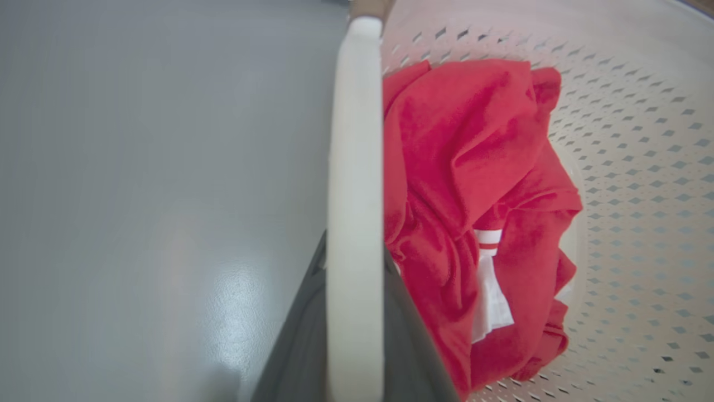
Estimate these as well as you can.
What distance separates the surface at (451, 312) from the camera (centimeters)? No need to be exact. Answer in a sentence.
I'd say 15 cm.
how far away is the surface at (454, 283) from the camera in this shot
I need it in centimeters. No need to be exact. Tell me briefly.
Looks like 15 cm.
